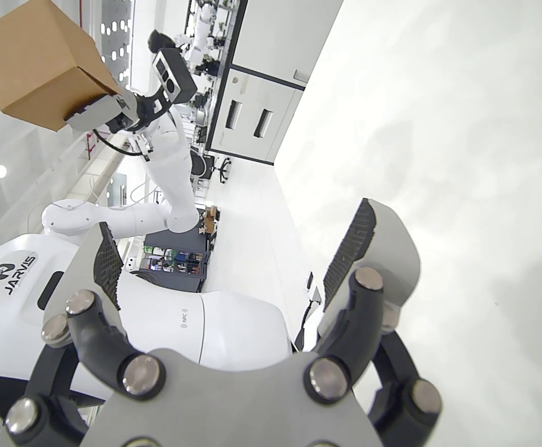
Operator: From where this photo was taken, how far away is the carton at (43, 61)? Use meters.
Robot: ~0.170 m
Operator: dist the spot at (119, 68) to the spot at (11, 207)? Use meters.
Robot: ~4.403 m
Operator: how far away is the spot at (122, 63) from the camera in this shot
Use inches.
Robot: ~227.7 in
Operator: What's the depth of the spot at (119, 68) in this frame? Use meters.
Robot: ~5.838 m
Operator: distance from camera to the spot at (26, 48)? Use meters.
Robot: ~0.165 m
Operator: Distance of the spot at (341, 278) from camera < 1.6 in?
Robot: nope
